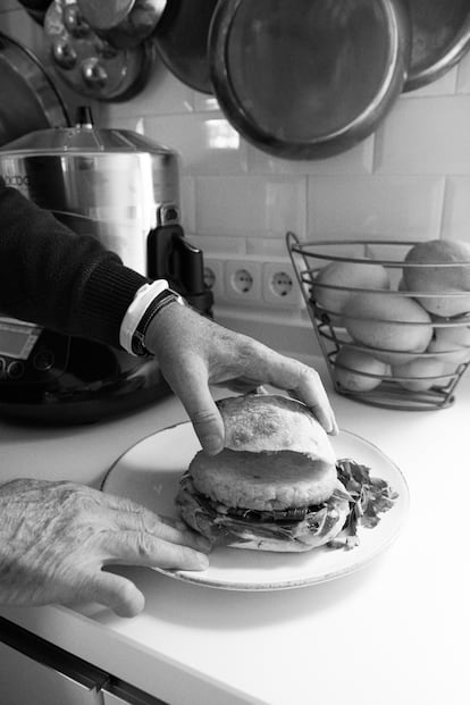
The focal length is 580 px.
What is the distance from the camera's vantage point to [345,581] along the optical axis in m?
0.45

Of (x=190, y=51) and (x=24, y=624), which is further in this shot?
(x=190, y=51)

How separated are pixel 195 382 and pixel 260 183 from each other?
20.6 inches

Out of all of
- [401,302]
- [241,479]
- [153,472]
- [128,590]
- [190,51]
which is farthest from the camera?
[190,51]

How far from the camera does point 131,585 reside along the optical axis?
0.40 meters

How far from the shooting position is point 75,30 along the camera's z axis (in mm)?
952

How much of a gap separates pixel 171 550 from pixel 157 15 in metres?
0.79

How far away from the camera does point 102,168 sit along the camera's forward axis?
686 mm

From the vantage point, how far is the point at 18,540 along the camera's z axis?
1.41 ft

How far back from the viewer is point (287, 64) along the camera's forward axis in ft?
2.61

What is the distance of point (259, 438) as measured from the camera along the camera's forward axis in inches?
19.1

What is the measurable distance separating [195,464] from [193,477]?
0.04ft

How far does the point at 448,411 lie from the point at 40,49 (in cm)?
95

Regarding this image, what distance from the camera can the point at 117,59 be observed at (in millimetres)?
944

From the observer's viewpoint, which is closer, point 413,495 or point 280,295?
point 413,495

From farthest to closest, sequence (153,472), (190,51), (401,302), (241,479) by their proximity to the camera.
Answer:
(190,51) → (401,302) → (153,472) → (241,479)

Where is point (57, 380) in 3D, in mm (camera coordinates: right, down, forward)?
(-209, 33, 681)

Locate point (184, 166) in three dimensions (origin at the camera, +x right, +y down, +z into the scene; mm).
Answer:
(-87, -319, 993)

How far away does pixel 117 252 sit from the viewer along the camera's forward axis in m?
0.71

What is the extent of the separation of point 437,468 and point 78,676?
394mm

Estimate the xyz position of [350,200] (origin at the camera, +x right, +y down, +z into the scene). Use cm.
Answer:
(17, -23, 87)

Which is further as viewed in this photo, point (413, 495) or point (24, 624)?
point (413, 495)

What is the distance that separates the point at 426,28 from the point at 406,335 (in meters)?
0.40
